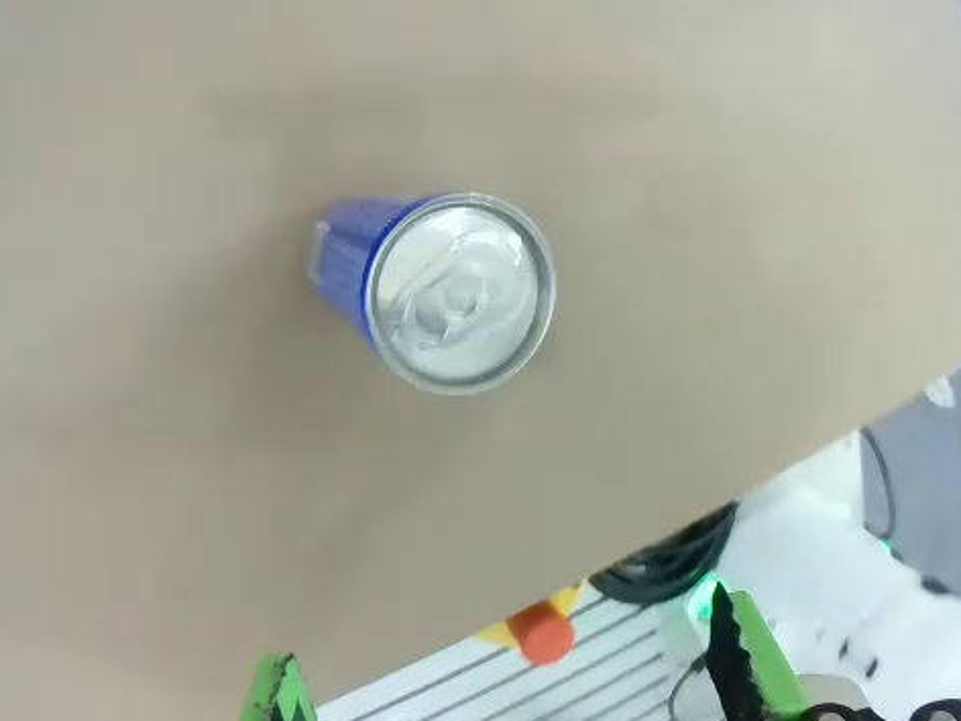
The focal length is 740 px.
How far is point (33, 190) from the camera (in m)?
0.247
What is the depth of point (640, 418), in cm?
37.5
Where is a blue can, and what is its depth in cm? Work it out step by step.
Pixel: (446, 294)
Edge pixels: (433, 196), (433, 392)
Span in the image = 392 − 196 = 196 px
True span ≈ 5.1 cm
Distance = focal length × true span / span in the image = 740 × 5.1 / 196 = 19.3 cm
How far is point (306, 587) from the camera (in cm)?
34.5
